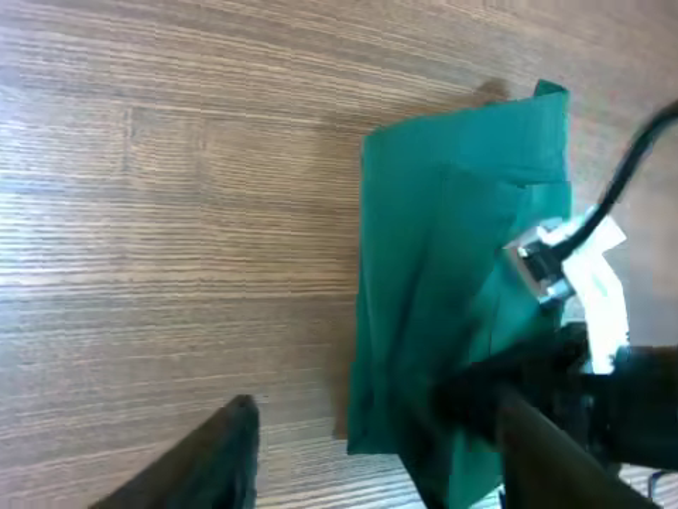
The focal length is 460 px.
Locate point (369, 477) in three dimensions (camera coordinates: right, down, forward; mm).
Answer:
(21, 151, 308)

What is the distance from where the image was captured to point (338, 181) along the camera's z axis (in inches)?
11.64

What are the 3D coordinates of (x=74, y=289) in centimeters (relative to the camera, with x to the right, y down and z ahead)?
(-13.4, 1.8, 24.6)

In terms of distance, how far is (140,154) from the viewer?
256 millimetres

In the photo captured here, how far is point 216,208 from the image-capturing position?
0.270 metres

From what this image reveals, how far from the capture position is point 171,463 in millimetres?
68

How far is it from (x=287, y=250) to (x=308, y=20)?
143 mm

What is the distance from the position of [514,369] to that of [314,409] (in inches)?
5.26

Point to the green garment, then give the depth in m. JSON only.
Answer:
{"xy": [445, 283], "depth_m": 0.277}

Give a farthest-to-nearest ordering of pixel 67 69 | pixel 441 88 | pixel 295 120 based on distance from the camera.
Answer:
pixel 441 88 → pixel 295 120 → pixel 67 69

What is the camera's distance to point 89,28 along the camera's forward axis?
9.68 inches

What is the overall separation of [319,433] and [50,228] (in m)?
0.191

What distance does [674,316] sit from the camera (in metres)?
0.425

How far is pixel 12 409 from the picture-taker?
23.8 cm

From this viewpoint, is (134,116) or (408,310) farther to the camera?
(408,310)

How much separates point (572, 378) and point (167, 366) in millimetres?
210

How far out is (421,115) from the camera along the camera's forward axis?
31.6 centimetres

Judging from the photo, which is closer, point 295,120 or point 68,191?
point 68,191
